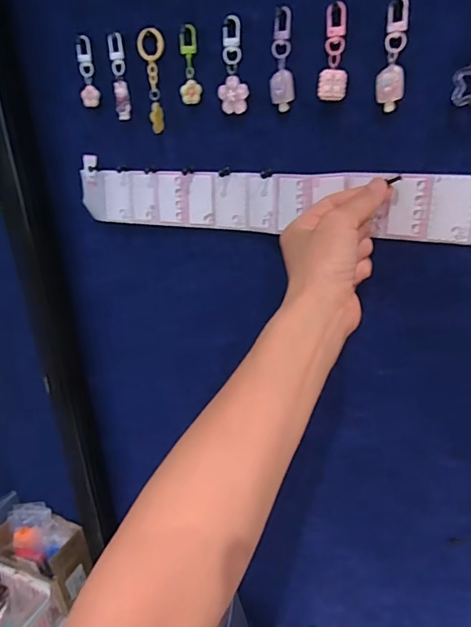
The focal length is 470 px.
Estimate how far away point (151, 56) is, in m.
0.40
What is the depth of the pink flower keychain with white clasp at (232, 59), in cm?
38.0
